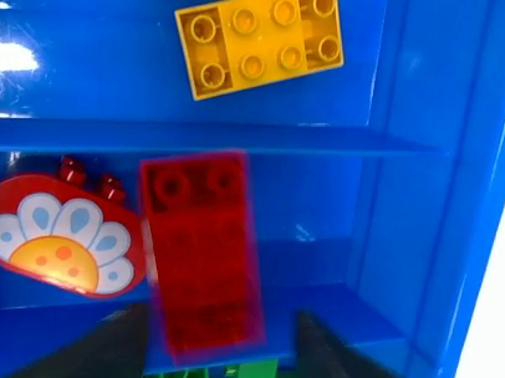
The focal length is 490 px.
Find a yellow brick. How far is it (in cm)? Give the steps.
Position in the image: (258, 40)
Edges: (185, 55), (338, 25)
Apparent span = sqrt((338 - 185)**2 + (55 - 25)**2) = 156 px
Physical span ~ 6.2 cm
Distance from the camera = focal length * physical span / apparent span = 490 * 6.2 / 156 = 19.5 cm
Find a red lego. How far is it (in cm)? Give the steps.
Position in the image: (194, 197)
Edges: (192, 157), (211, 347)
Apparent span = sqrt((211 - 192)**2 + (347 - 157)**2) = 191 px
Physical span ~ 5.7 cm
Distance from the camera = focal length * physical span / apparent span = 490 * 5.7 / 191 = 14.6 cm
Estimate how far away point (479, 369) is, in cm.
33.7
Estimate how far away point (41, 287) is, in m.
0.213
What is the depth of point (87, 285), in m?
0.187
